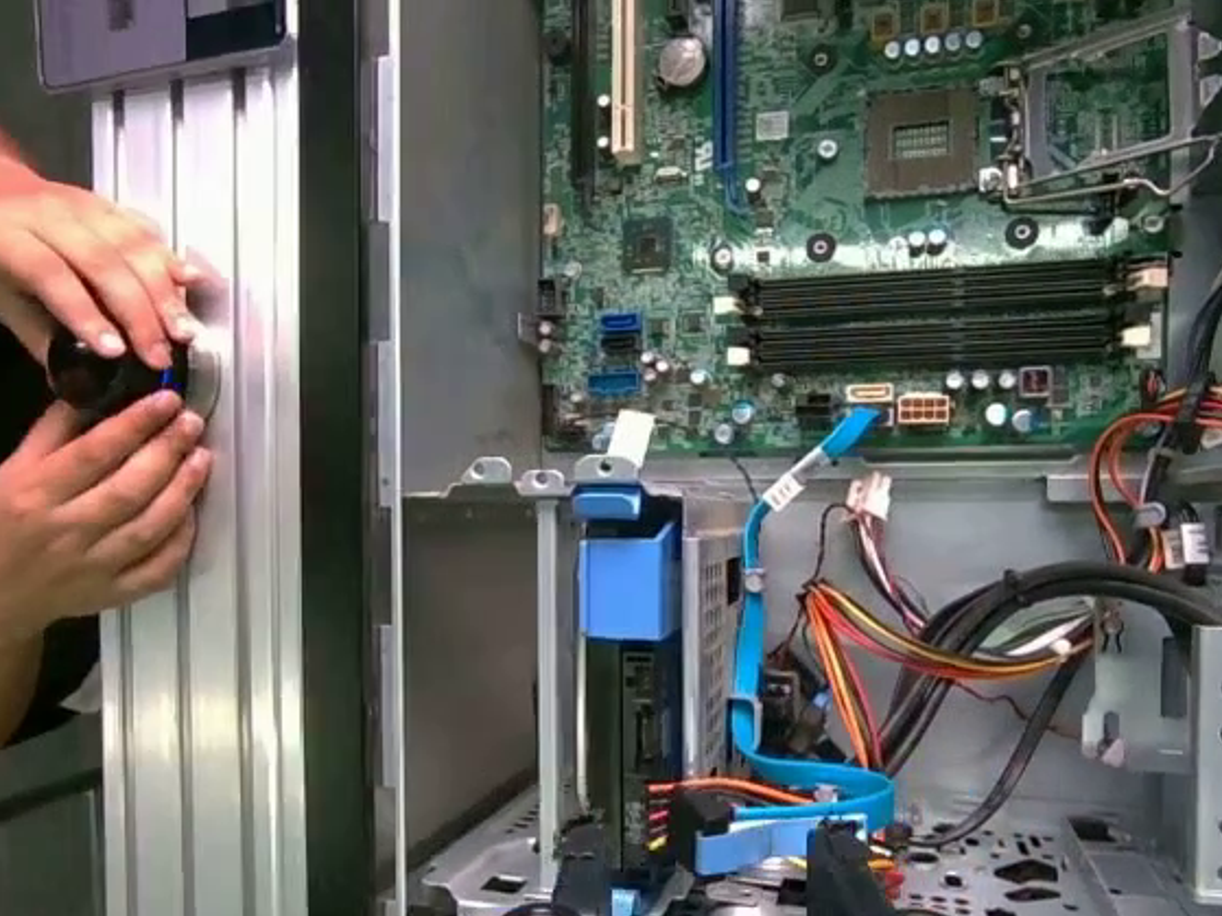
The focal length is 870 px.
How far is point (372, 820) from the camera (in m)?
0.235
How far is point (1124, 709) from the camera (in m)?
0.282
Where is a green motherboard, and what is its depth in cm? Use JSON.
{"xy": [794, 237], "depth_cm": 35.0}
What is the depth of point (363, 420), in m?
0.231
